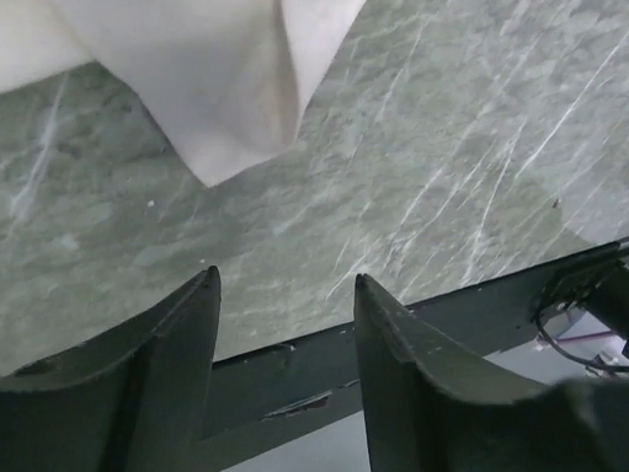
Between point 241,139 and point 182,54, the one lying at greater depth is point 241,139.
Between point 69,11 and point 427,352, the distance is 13.0 centimeters.
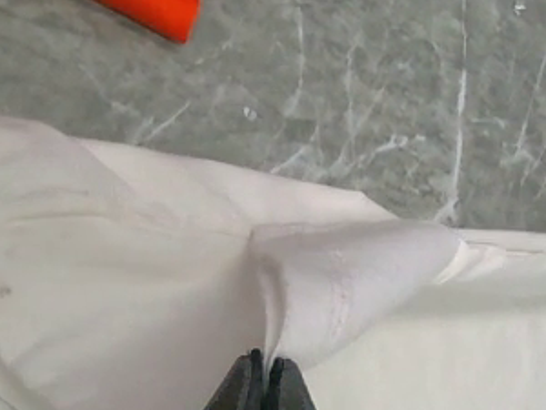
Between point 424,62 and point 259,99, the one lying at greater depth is point 424,62.
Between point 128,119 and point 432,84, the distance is 20.5 centimeters.
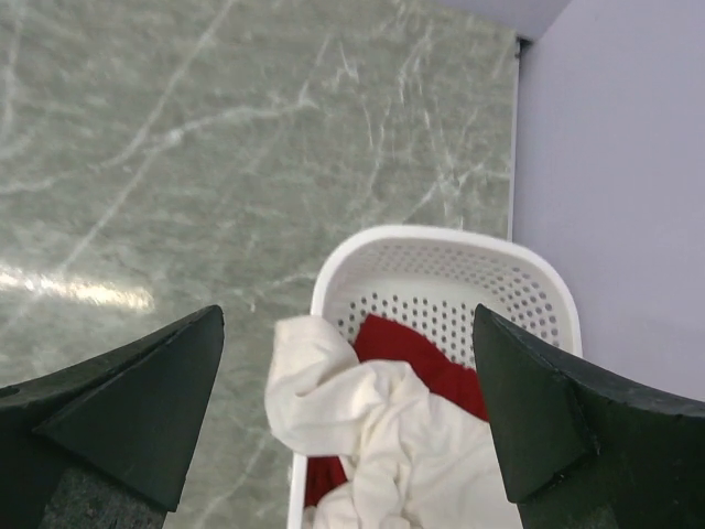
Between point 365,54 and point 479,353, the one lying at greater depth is point 365,54.
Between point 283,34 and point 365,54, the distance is 9.4 centimeters.
